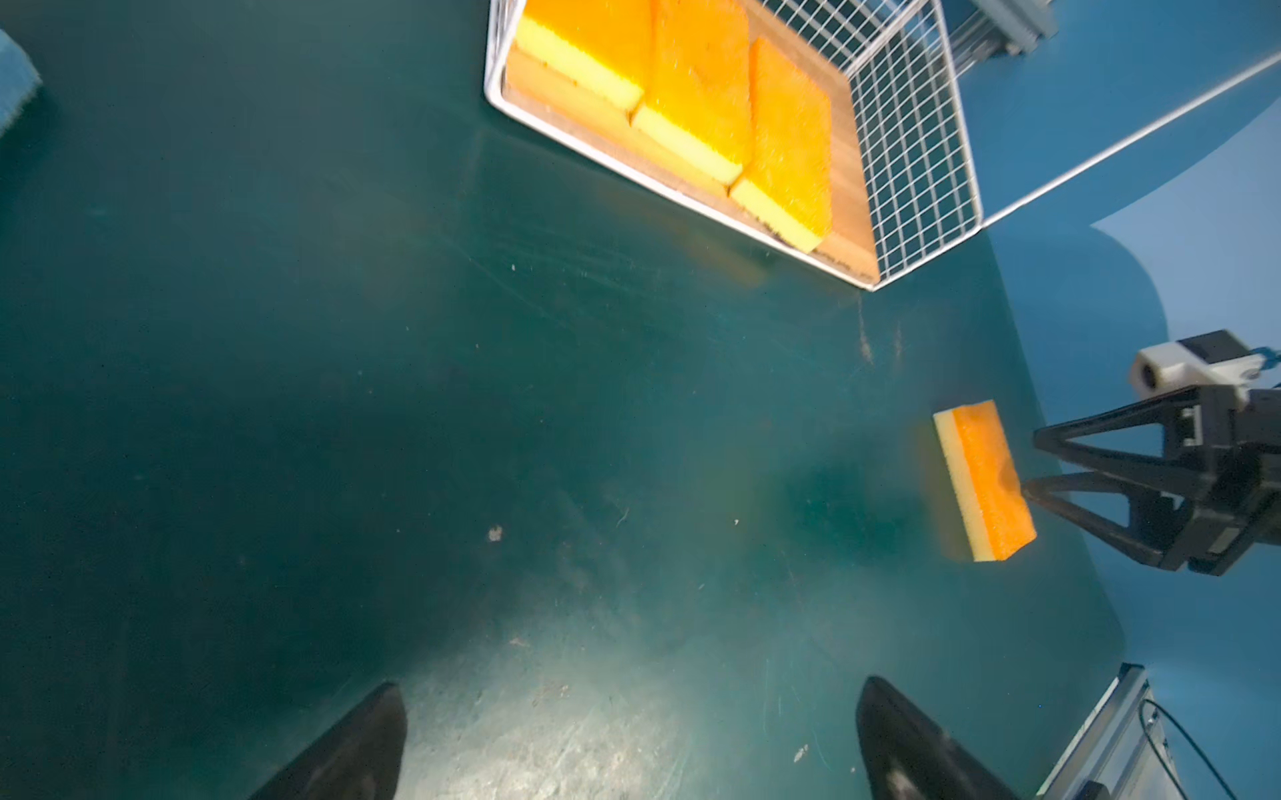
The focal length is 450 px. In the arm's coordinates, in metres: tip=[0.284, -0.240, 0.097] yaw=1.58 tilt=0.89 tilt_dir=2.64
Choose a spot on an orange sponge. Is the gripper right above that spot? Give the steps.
Orange sponge: at (971, 435)
Spot straight below the gripper: (513, 624)
Offset right in the image ≈ 0.353 m
Offset up in the image ≈ 0.107 m
Image right, in the arm's axes = (cos(yaw), sin(yaw)) = (cos(1.58), sin(1.58)) = (-0.009, 1.000)
Image up, in the arm's axes = (-sin(yaw), cos(yaw)) = (-1.000, -0.009)
Move = offset right × image right + offset up × image up = 0.353 × (-0.009, 1.000) + 0.107 × (-1.000, -0.009) = (-0.110, 0.352) m
Target = tip + move = (0.284, -0.240) + (-0.110, 0.352) = (0.174, 0.112) m
Distance to move = √((-0.110)² + 0.352²) = 0.369 m
Lined up (within 0.02 m)? 0.369 ≥ 0.02, so no
